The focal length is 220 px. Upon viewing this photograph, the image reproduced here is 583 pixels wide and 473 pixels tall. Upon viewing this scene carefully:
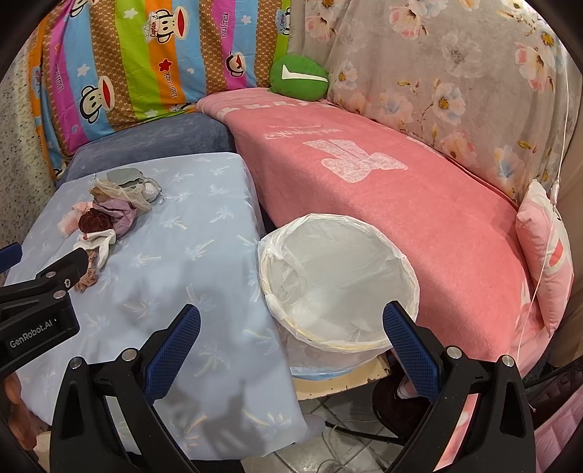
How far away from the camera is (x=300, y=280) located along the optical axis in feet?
1.621

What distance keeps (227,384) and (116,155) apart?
0.821 metres

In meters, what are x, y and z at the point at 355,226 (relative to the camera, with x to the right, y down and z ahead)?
(0.114, -0.033, 0.407)

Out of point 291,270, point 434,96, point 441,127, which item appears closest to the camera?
point 291,270

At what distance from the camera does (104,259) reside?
0.898 feet

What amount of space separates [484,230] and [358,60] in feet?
3.217

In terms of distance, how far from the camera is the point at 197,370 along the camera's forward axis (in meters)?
0.213

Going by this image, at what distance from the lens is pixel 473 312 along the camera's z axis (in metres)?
0.267

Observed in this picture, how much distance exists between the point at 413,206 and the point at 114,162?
3.012 feet

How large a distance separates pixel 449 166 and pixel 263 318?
2.738 feet

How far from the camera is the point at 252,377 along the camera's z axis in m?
0.218

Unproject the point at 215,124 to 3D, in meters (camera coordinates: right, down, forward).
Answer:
(-0.323, -0.499, 0.801)

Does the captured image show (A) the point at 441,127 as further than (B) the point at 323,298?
Yes

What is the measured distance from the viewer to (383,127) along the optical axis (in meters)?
0.879

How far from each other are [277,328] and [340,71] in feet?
4.139

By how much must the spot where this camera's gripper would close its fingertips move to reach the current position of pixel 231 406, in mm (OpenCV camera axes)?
(-67, 138, 63)

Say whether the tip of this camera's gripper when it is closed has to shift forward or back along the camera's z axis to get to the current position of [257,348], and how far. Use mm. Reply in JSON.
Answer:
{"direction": "forward", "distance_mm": 115}

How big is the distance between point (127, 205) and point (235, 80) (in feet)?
3.471

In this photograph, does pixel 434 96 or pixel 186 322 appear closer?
pixel 186 322

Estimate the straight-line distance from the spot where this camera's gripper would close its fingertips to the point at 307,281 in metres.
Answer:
0.384

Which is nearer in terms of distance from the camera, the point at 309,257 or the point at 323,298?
the point at 309,257

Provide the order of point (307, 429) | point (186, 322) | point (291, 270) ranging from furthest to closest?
point (291, 270) > point (307, 429) > point (186, 322)

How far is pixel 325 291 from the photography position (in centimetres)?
51.0

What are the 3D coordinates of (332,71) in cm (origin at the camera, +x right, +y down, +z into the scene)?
(22.4, -99.8, 99.9)

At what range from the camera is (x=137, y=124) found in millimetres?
798

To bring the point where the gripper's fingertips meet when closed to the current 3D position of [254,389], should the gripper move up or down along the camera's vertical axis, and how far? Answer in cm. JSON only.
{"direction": "down", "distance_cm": 12.3}

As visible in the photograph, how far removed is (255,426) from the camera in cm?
17.9
